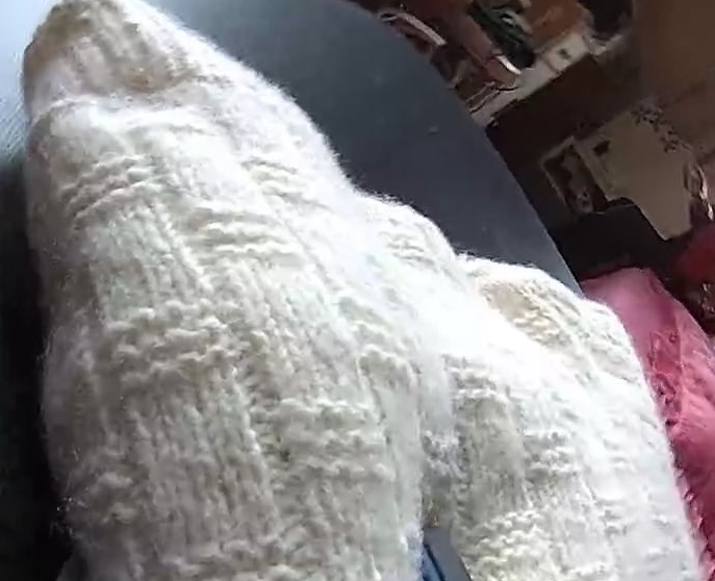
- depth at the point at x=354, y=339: 11.1 cm
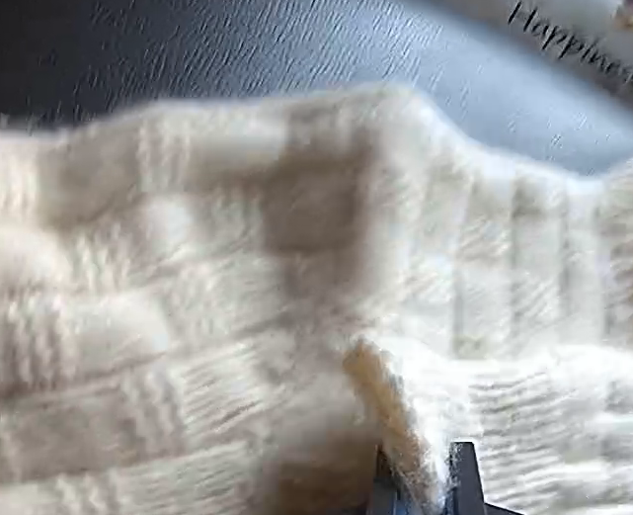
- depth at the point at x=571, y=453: 13.3 cm
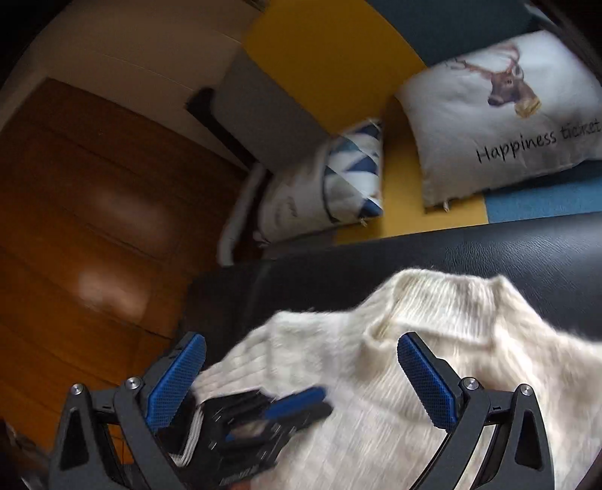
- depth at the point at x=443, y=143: 30.5 cm
